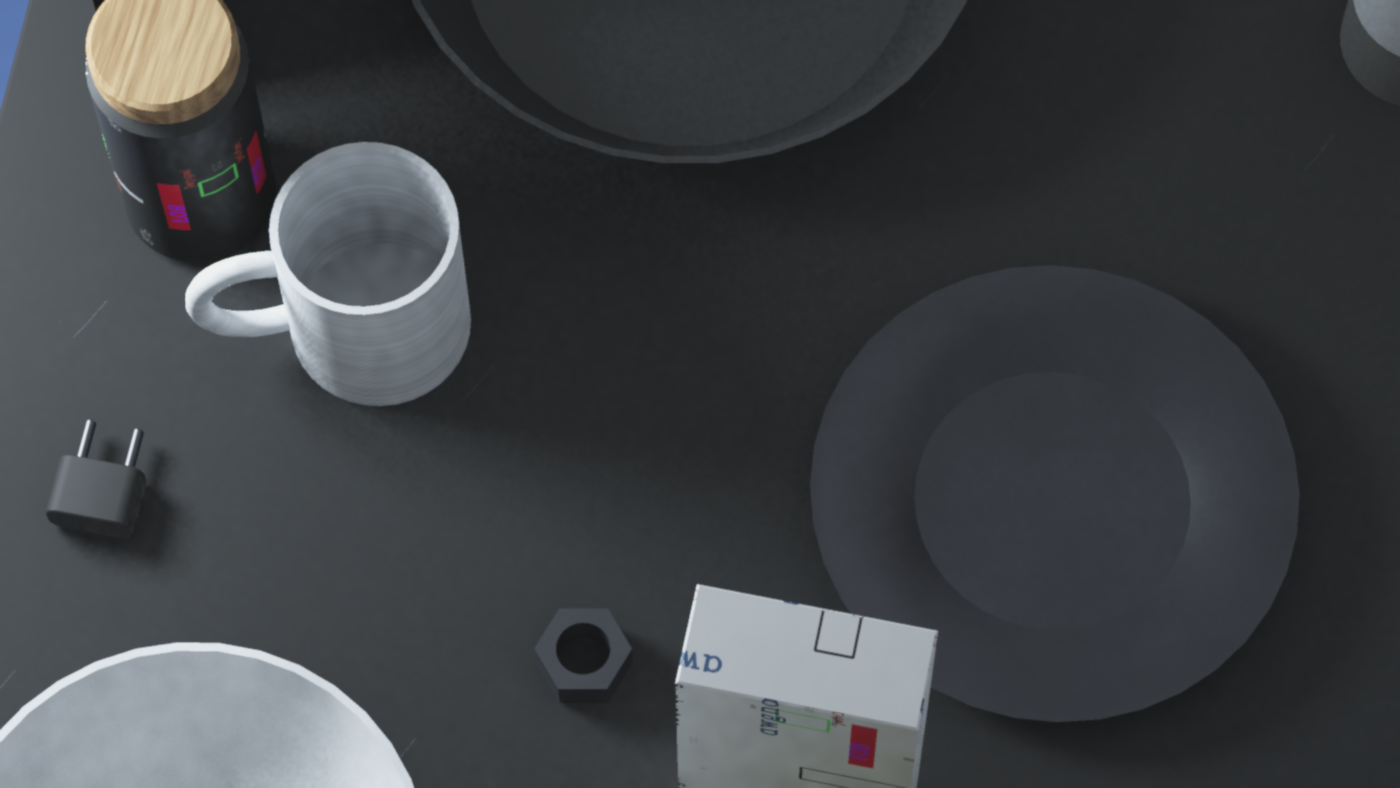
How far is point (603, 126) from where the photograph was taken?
179.6 cm

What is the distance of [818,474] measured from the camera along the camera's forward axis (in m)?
1.727

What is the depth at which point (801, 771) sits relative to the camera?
1.587m

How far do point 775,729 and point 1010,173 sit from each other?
332 millimetres

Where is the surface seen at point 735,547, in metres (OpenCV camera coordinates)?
(0.014, 0.059, 1.732)

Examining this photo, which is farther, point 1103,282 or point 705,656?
point 1103,282

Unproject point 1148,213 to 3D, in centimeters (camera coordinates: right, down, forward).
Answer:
(17.8, -7.2, 178.5)

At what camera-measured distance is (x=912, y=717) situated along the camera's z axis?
1520mm

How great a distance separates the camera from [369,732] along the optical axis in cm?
165.2

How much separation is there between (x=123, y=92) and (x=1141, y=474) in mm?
417

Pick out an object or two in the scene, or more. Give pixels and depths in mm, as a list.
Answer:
- jar [181,125]: 1666 mm
- box [799,696]: 1523 mm

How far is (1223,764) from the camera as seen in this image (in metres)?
1.699

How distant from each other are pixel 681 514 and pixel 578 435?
5.2 cm

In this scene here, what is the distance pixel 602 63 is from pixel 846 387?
0.175 m

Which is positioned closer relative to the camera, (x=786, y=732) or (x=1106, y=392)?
(x=786, y=732)

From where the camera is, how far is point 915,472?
1.739 meters

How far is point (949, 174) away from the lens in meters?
1.792
